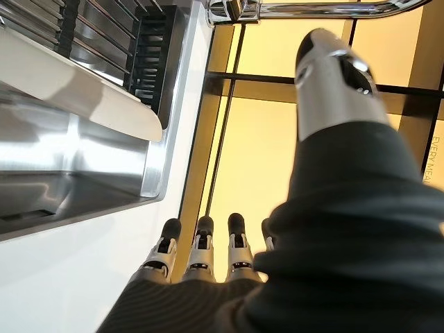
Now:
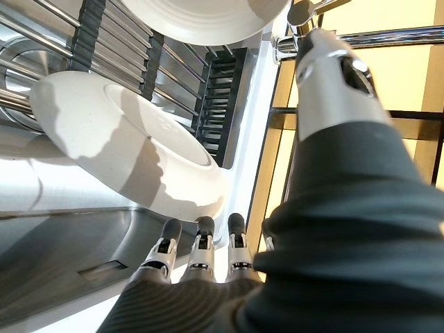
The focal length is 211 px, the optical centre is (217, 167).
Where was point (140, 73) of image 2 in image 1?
[56, 21]
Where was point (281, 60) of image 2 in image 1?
[215, 24]
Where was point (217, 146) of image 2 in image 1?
[150, 106]
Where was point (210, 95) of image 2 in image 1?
[142, 53]
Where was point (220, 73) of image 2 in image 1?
[152, 31]
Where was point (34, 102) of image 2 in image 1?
out of view
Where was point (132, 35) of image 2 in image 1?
out of view
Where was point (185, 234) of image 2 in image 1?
[121, 191]
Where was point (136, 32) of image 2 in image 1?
out of view
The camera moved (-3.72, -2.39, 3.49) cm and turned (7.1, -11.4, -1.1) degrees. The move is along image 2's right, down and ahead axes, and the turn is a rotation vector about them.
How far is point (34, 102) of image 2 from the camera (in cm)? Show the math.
Same point in image 1: out of view, so can't triangulate
Depth by eye ≈ 12.1 cm
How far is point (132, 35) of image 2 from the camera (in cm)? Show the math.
Same point in image 1: out of view, so can't triangulate
Depth by eye ≈ 25.7 cm
